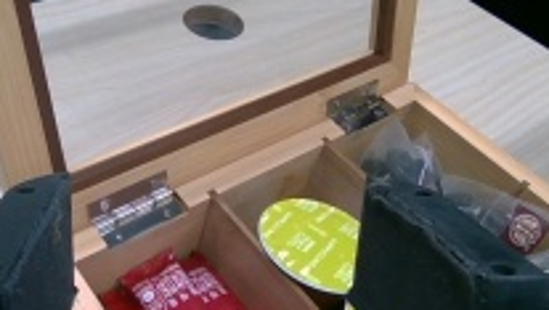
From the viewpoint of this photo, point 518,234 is 28.6 centimeters away.
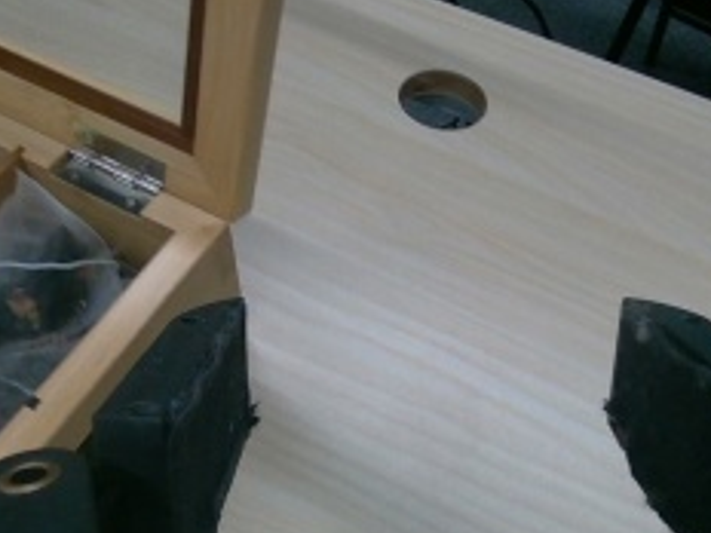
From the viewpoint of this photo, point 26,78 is 23.7 centimeters away.
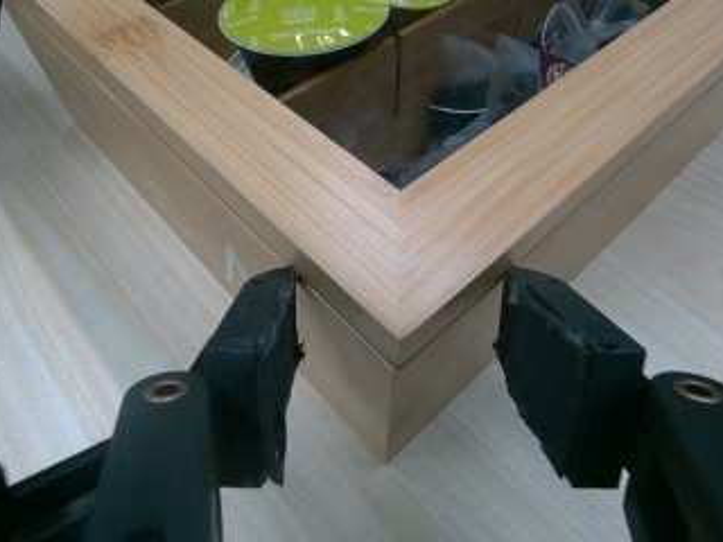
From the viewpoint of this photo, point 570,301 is 7.9 centimeters away.
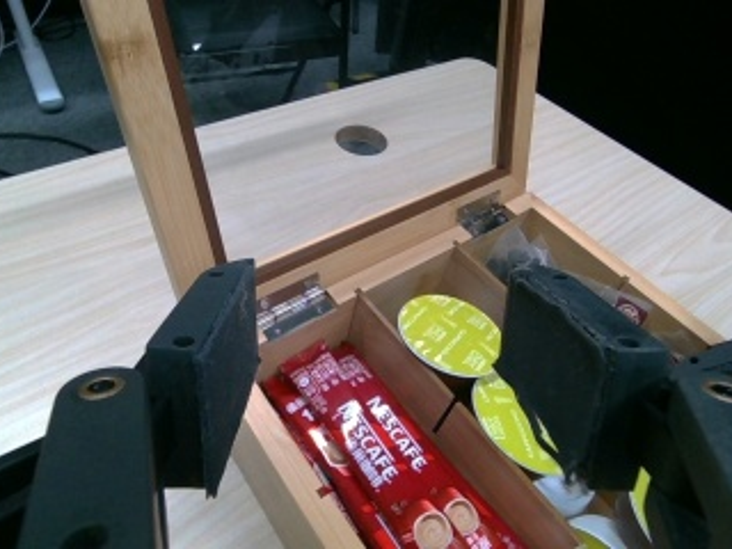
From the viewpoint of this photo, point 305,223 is 23.7 centimeters away.
